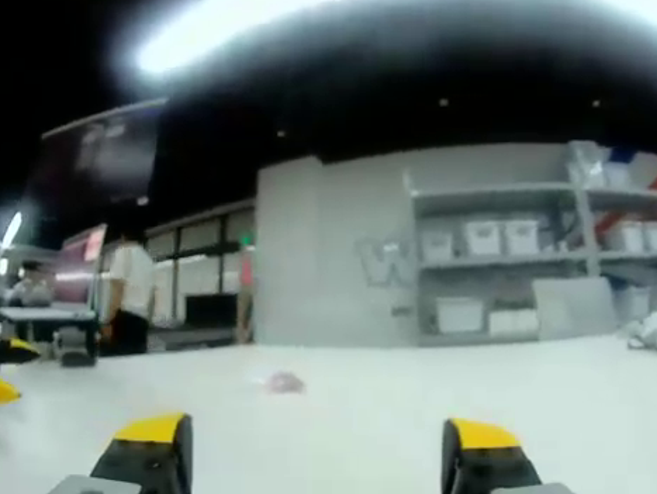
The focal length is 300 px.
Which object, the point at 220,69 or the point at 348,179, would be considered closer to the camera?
the point at 220,69

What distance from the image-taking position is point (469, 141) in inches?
127.09

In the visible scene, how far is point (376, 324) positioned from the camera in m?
3.176

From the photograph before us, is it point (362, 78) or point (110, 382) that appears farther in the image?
point (362, 78)

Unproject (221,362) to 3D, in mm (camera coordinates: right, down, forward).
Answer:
(-311, 332, 777)

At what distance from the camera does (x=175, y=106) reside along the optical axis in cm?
279.8

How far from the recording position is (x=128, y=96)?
7.123 ft

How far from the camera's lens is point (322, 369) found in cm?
70.6

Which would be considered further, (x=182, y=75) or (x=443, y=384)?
(x=182, y=75)

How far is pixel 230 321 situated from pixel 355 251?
74.02 inches

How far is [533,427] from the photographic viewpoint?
0.758ft

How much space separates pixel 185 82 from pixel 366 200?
2515mm

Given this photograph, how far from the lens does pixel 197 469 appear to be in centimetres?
18.7

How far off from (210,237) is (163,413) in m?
4.479

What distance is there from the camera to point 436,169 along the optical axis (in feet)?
11.036

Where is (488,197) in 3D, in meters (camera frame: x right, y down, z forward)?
(1.528, -0.506, 2.520)

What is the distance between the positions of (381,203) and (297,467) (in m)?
3.460

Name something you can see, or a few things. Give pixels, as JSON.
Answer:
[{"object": "person", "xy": [131, 293]}]
